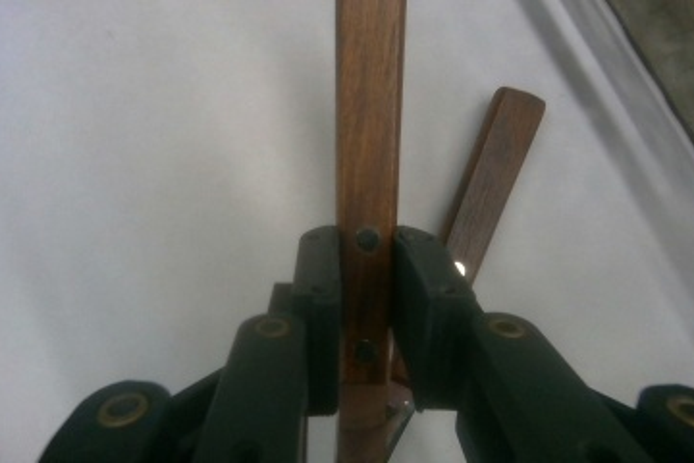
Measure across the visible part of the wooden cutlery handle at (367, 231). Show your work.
True span ≈ 1.1 cm
Endpoints: (338, 231), (394, 231)
Span in the image = 394 − 338 = 56 px
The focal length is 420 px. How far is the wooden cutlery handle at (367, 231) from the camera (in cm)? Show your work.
Distance from the camera = focal length × true span / span in the image = 420 × 1.1 / 56 = 8.3 cm
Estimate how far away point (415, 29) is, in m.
0.14
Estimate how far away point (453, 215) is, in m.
0.13
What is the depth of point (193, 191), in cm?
14.0
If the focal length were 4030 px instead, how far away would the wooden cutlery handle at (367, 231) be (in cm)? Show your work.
Distance from the camera = focal length × true span / span in the image = 4030 × 1.1 / 56 = 79.2 cm
